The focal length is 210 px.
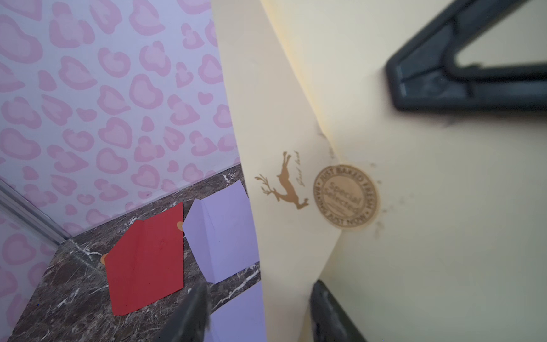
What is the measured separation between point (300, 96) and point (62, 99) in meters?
0.581

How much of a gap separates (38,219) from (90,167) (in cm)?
19.3

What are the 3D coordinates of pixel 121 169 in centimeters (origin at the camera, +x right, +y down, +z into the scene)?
(-40.6, -0.4, 53.2)

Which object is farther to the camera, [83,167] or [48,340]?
[83,167]

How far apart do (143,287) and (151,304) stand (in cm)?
4.2

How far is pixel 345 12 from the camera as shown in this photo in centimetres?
7.7

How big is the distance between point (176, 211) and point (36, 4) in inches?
17.49

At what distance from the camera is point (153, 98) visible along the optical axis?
0.476 m

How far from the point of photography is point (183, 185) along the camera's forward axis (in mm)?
616

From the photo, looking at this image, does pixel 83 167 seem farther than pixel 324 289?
Yes

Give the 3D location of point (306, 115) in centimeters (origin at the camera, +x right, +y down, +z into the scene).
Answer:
(1.2, -2.0, 8.4)

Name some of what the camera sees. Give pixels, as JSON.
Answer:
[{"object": "round brown sticker", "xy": [345, 196]}]

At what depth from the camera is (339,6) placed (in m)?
0.078

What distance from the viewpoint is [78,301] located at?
389mm

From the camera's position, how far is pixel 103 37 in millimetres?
394

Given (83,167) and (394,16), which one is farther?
(83,167)

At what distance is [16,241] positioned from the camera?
0.460 meters

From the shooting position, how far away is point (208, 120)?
0.544m
